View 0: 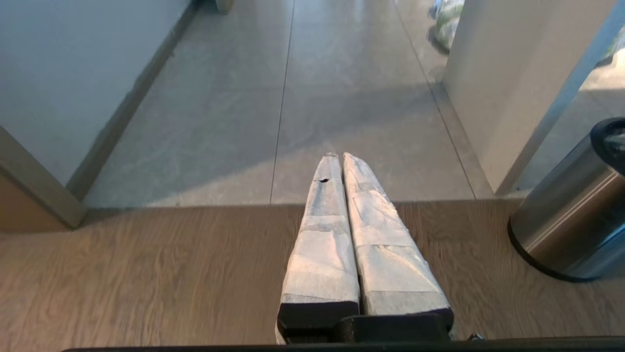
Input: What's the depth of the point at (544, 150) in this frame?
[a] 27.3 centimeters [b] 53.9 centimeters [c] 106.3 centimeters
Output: c
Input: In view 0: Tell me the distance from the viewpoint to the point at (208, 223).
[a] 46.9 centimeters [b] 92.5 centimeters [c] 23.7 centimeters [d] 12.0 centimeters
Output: b
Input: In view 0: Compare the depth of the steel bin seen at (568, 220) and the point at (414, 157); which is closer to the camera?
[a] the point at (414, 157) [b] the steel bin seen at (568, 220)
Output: b
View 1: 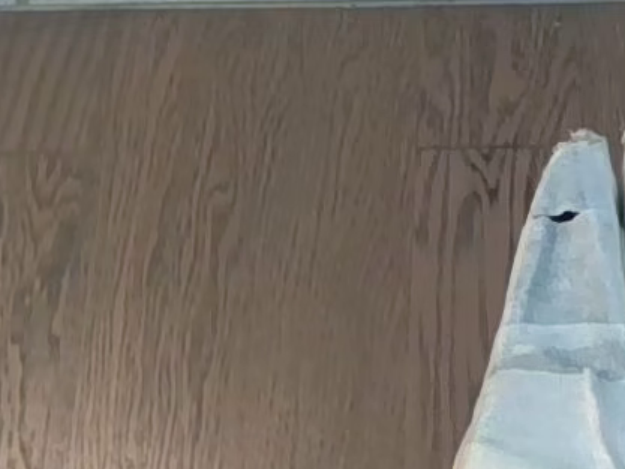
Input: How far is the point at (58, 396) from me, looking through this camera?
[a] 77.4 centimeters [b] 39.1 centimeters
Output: a
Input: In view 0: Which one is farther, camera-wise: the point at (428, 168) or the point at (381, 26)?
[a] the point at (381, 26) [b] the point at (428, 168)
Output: a
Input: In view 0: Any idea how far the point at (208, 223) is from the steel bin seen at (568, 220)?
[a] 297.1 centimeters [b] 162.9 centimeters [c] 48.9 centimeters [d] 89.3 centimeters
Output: d
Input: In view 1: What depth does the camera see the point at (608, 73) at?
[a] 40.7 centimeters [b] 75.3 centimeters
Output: b
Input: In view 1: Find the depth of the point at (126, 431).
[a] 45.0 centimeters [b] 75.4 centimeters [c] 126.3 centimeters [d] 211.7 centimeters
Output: b
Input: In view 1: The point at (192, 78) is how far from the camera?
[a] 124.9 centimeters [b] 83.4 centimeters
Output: b
